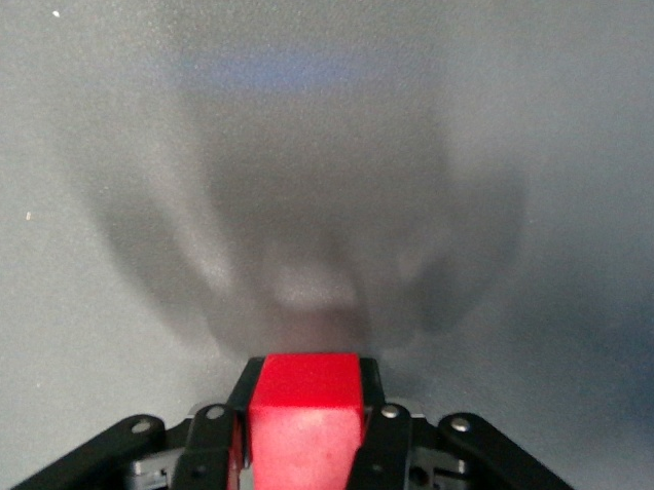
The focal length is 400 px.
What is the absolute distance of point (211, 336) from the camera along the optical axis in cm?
14.7

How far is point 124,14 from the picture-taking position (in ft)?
0.363

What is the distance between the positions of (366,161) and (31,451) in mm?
175

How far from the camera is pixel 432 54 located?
0.119 metres

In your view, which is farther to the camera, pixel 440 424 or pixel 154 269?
pixel 154 269

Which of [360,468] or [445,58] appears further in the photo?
[445,58]

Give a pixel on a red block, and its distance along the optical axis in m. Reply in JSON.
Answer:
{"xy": [304, 420], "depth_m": 0.118}

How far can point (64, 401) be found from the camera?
0.153 m

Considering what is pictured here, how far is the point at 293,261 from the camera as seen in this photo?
0.457 feet

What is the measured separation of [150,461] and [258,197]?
8.1 centimetres

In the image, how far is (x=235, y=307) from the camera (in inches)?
5.67

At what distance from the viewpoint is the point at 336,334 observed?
150mm

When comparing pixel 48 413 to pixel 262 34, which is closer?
pixel 262 34

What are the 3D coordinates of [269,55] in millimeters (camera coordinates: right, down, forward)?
(-17, -56, 117)

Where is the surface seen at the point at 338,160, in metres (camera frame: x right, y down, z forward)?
(0.004, -0.027, 0.128)

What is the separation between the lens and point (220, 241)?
5.32 inches

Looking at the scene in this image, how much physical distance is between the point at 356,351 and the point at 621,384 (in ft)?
0.379

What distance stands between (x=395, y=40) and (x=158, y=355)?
136 mm
